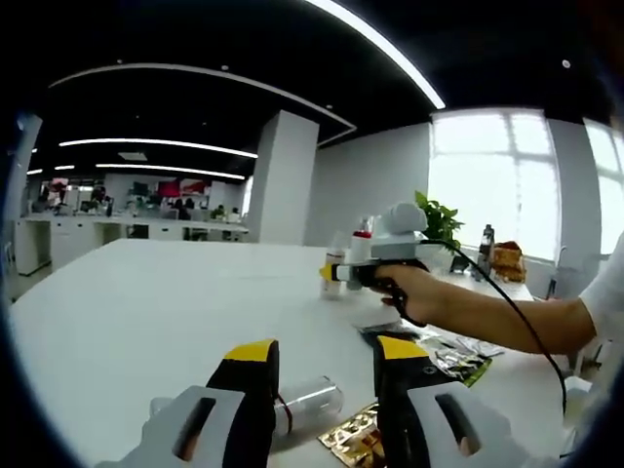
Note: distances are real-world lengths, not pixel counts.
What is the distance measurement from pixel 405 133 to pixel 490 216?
1.639 meters

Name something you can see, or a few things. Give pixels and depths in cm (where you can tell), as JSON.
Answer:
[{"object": "gold sachet", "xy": [349, 437]}, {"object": "small bottle", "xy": [331, 289], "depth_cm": 37.1}, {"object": "potted plant", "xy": [436, 216], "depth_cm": 86.9}, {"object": "clear-capped bottle", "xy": [307, 403]}, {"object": "white table", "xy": [146, 302]}, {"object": "tall bottle", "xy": [362, 244], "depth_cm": 40.2}]

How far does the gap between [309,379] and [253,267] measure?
415mm

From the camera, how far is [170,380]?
102 mm

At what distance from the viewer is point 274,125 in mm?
2693

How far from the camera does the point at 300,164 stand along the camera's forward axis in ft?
9.552

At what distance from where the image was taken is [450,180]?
1.971m

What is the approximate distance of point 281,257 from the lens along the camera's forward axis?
2.406 feet

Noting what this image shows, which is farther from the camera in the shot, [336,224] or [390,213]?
[336,224]

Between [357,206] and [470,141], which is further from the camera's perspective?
[357,206]

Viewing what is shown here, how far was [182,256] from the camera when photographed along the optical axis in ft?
1.635

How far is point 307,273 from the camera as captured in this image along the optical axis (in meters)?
0.560

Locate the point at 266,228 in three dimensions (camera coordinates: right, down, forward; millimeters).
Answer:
(-739, -231, 2730)

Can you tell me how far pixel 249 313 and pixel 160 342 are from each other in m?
0.136

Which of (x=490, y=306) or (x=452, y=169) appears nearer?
(x=490, y=306)

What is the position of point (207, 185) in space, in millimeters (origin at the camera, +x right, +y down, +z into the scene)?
(-2797, -1470, 4360)

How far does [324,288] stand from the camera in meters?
0.375

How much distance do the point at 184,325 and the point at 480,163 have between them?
2.637 m
